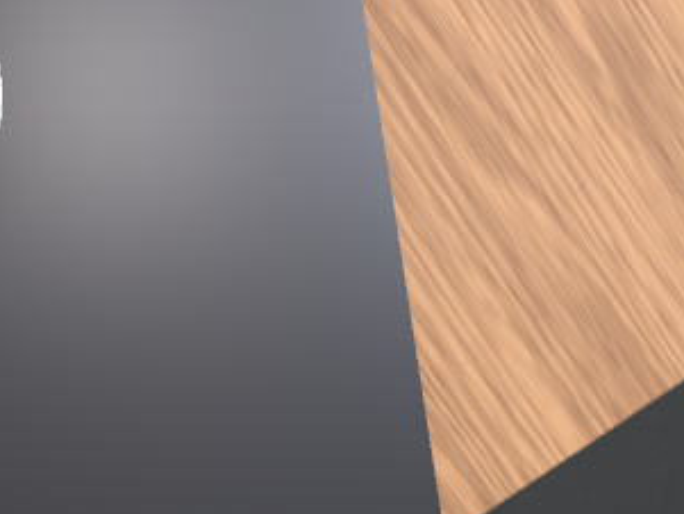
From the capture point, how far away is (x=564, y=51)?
1.344 ft

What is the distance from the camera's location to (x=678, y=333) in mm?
431

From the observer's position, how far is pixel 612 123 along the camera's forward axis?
416 mm

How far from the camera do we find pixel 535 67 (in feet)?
1.343

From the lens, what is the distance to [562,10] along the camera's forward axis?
40.7 cm

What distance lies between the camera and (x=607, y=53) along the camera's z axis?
412mm

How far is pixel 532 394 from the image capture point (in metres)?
0.428
